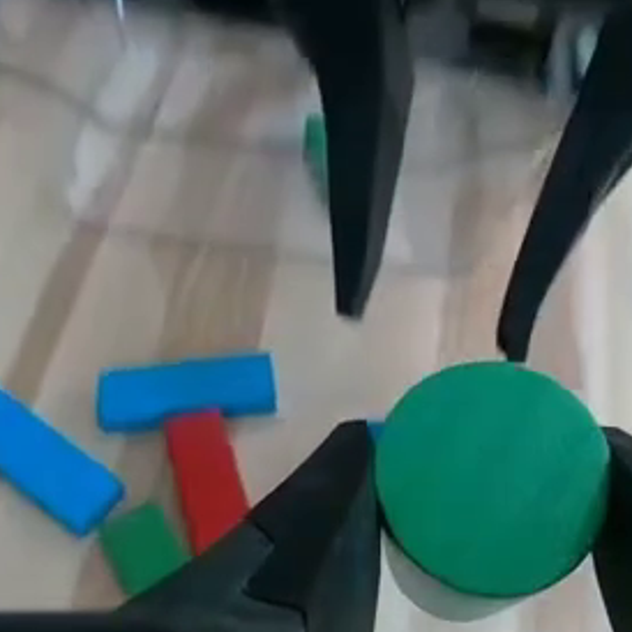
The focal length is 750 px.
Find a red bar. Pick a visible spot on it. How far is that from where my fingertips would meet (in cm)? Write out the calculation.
Where the fingertips would meet: pixel (495, 455), depth: about 10.9 cm
Red bar: pixel (197, 432), depth: about 31.7 cm
Forward = object depth - fingertip depth = 31.7 - 10.9 = 20.8 cm
Right of the fingertips: about -10.7 cm
Down from the fingertips: about 2.6 cm
Straight-line distance = sqrt(forward^2 + right^2 + down^2) = sqrt(20.8^2 + (-10.7)^2 + 2.6^2) = 23.5 cm
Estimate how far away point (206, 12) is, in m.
0.479
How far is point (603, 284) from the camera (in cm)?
41.8
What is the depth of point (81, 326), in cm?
35.0
